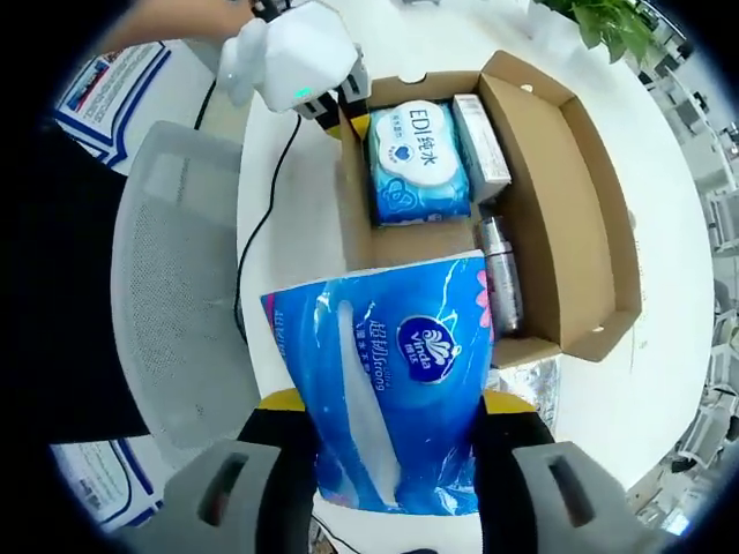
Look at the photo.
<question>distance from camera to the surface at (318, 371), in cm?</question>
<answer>roughly 7.5 cm</answer>
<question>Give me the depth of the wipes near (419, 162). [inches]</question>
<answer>roughly 7.9 in</answer>
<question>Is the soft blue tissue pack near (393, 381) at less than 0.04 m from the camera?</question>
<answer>no</answer>
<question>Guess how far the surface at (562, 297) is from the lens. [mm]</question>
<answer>roughly 159 mm</answer>
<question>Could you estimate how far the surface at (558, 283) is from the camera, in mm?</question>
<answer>roughly 159 mm</answer>
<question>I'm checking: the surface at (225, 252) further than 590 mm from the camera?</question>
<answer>no</answer>
